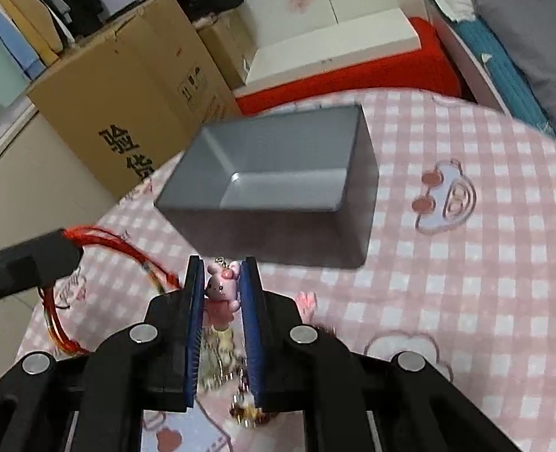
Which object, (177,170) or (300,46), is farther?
(300,46)

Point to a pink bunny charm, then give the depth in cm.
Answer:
[221, 291], 12.4 cm

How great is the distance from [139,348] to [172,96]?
833 mm

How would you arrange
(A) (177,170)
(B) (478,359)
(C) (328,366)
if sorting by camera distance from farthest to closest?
(A) (177,170)
(B) (478,359)
(C) (328,366)

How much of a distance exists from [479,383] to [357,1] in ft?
4.461

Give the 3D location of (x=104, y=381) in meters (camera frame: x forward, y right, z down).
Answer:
(0.062, -0.034, 0.034)

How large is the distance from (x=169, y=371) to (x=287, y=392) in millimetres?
27

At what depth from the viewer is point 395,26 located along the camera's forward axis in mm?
1020

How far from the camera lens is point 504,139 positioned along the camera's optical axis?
241 mm

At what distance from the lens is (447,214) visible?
227 mm

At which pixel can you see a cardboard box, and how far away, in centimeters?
(130,95), 76.7 centimeters

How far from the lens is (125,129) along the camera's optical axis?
2.831 feet

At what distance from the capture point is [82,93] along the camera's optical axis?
2.507 ft

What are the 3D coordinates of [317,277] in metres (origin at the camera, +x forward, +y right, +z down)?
(0.239, 0.028, 0.035)

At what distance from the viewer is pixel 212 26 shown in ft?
3.210

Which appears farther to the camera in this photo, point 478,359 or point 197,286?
point 478,359

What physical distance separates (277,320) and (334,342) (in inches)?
0.67

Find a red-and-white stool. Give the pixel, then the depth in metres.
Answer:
(340,61), 1.042 metres

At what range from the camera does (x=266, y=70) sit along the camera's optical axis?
1.166m

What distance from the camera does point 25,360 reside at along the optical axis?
2.33 inches
